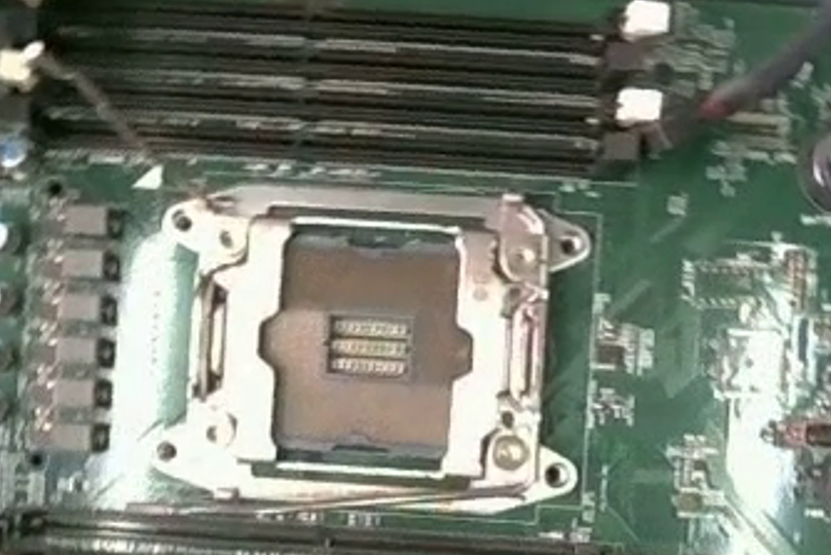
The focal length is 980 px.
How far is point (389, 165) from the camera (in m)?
0.239
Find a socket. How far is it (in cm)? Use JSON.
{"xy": [366, 357], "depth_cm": 23.7}
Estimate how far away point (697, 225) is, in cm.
23.9
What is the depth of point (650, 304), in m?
0.238
